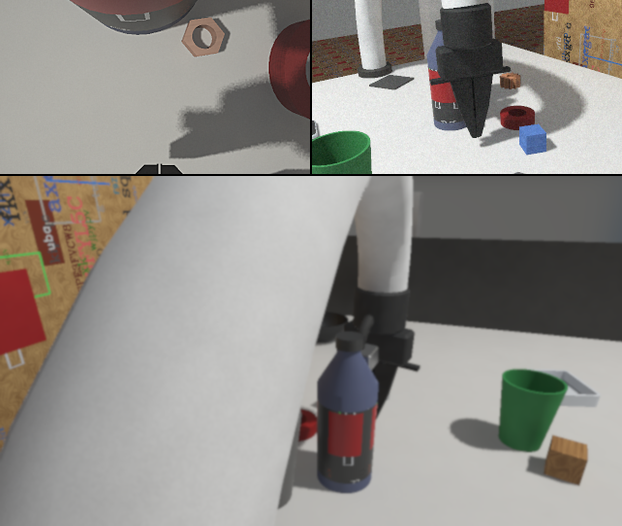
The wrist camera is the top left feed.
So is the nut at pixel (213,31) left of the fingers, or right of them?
Right, no doubt.

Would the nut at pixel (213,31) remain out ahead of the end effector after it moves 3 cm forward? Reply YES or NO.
NO

